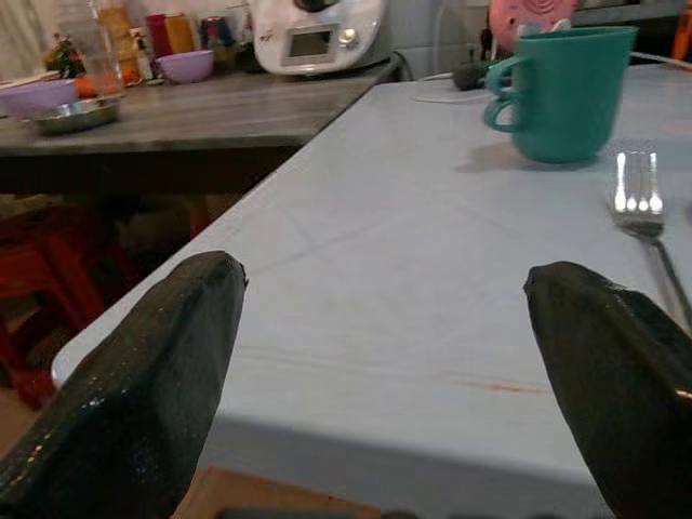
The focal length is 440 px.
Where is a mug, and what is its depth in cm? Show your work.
Pixel: (562, 91)
Edges: (488, 89), (621, 96)
Size in pixels = sqrt((621 - 488)^2 + (96 - 89)^2) = 133 px
Real size: about 8.9 cm
Distance = focal length * real size / size in pixels = 440 * 8.9 / 133 = 29.4 cm
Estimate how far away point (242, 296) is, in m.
0.107
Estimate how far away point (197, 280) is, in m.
0.080
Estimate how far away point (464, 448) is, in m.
0.135
